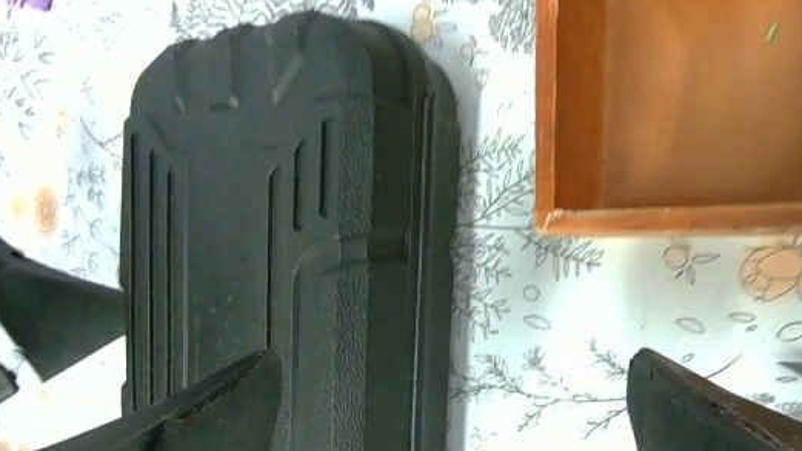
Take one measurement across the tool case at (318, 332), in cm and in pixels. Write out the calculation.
Actual size ≈ 13.9 cm
Opposite edges: (128, 327), (450, 336)
Apparent size = sqrt((450 - 128)^2 + (336 - 327)^2) = 322 px
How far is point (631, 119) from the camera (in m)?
0.204
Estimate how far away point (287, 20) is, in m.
0.203
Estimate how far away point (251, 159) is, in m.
0.211
